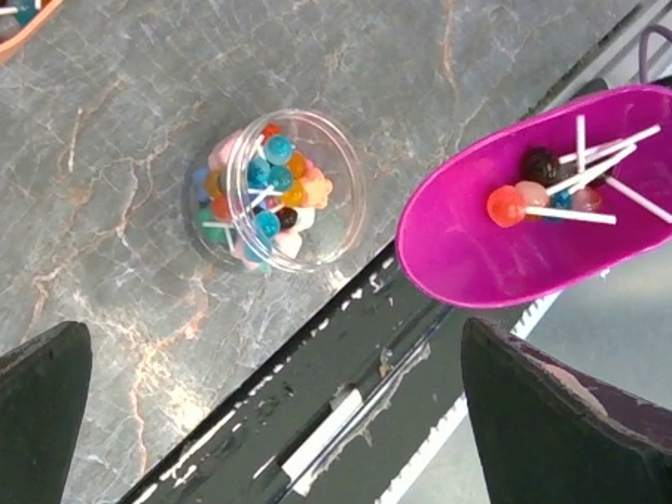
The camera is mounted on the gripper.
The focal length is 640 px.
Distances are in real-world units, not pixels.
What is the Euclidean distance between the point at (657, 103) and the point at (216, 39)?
23.7 cm

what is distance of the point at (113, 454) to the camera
31.1 cm

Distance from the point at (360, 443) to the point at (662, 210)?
23.5 cm

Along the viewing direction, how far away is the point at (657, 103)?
22.8 cm

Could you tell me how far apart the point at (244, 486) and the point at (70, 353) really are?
24.9 cm

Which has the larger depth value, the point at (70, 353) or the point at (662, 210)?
The point at (662, 210)

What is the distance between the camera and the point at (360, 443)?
40.3 cm

